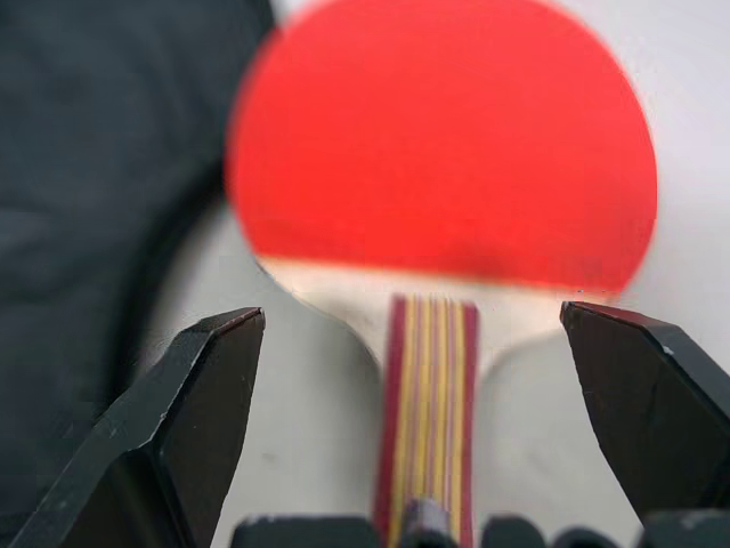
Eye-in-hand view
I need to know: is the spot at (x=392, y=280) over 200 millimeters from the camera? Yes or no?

no

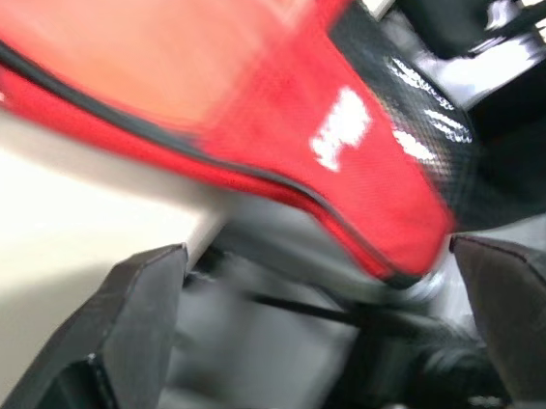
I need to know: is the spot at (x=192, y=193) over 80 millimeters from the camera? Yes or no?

yes

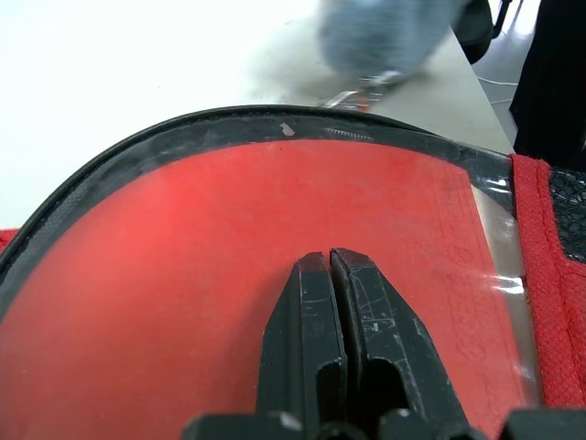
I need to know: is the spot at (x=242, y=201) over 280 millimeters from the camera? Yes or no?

no

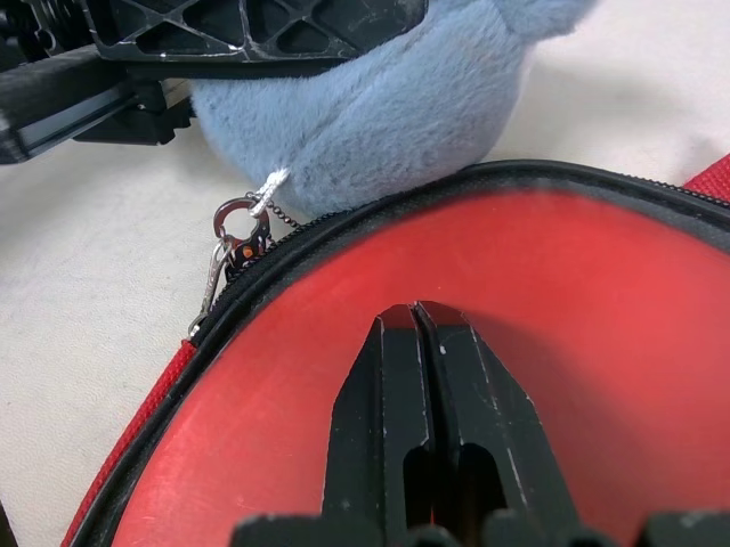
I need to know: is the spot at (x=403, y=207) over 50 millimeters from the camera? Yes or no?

yes

